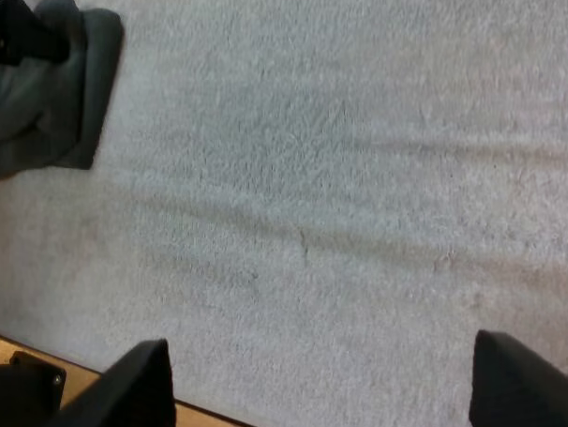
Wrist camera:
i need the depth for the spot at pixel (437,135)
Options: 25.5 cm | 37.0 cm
37.0 cm
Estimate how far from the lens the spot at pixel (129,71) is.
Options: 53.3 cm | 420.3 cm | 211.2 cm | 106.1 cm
53.3 cm
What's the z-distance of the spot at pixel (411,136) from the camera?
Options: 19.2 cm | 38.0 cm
38.0 cm
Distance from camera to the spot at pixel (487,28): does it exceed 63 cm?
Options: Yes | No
No
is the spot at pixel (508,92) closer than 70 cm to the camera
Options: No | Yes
Yes
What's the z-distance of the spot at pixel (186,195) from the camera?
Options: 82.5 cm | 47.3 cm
47.3 cm
